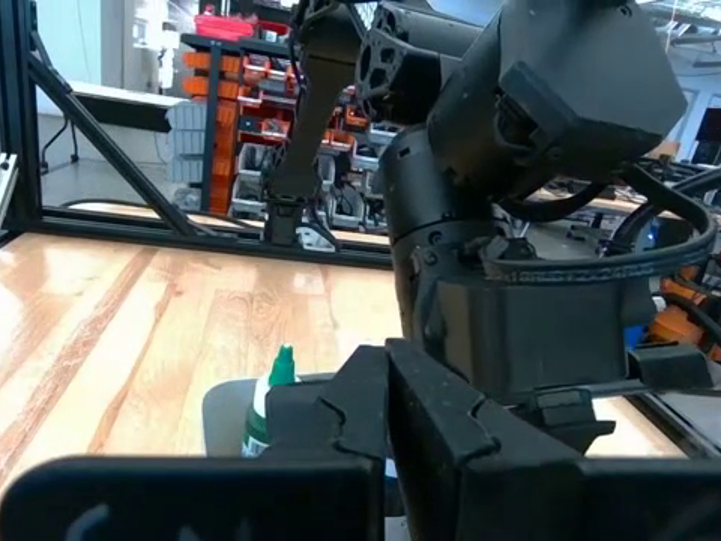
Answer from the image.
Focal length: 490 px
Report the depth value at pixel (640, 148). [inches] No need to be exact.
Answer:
around 6 inches
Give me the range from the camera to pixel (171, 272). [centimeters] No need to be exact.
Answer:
around 62 centimeters
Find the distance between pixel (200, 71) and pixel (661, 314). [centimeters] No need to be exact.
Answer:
around 266 centimeters
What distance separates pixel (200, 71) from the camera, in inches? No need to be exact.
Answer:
around 97 inches
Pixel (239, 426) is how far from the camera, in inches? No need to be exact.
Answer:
around 11 inches
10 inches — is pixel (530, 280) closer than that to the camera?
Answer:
yes
